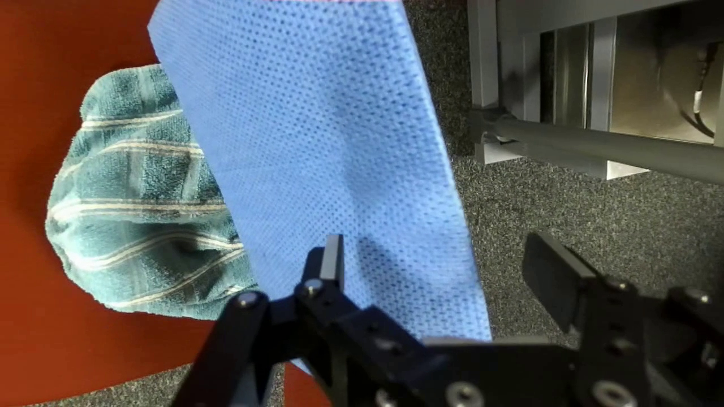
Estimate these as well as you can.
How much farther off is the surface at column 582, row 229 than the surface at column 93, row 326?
64.8 cm
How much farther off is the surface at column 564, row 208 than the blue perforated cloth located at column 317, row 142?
90.2 cm
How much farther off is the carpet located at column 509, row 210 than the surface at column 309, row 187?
84.6 cm
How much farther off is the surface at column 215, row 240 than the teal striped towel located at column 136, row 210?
8.4 cm
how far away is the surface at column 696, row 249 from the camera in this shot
120.6 cm
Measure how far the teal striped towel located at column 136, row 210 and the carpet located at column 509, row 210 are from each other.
91.5 cm
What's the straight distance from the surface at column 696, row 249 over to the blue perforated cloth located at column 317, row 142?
150.3 cm
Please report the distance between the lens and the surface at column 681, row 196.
113.8 cm
